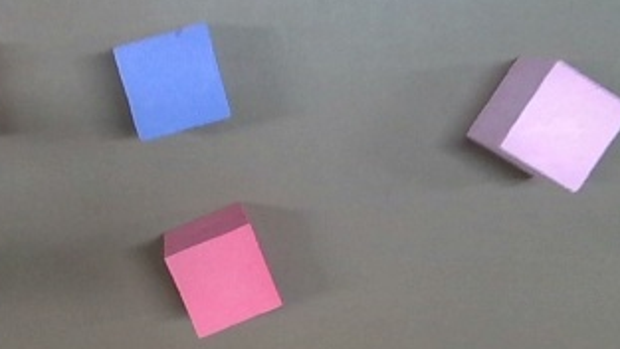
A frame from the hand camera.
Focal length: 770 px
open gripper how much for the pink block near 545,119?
78 mm
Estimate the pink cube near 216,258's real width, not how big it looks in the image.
58 mm
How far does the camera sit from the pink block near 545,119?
470 mm
